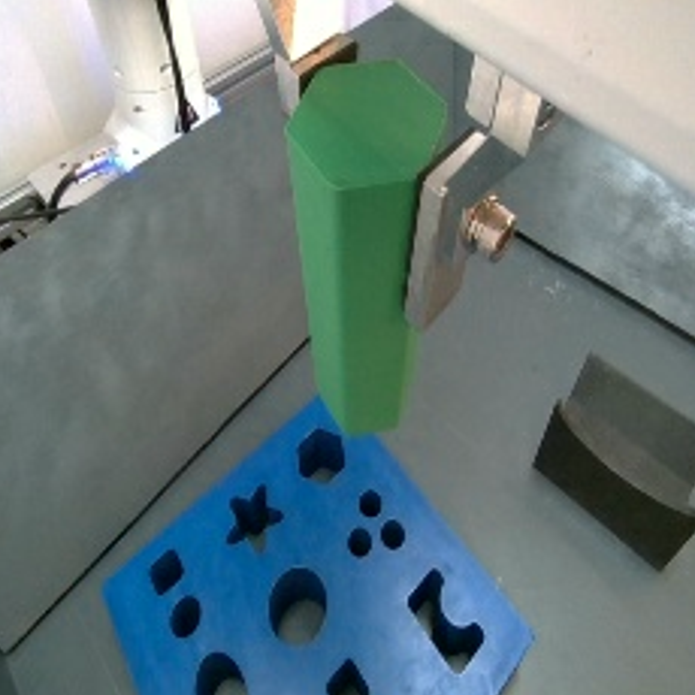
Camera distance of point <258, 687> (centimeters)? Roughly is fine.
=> 32 centimeters
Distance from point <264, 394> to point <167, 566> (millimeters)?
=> 171 millimeters
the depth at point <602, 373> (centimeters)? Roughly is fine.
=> 47 centimeters
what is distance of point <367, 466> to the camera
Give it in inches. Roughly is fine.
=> 16 inches
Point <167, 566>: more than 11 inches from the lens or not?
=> yes
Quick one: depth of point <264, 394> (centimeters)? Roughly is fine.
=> 51 centimeters
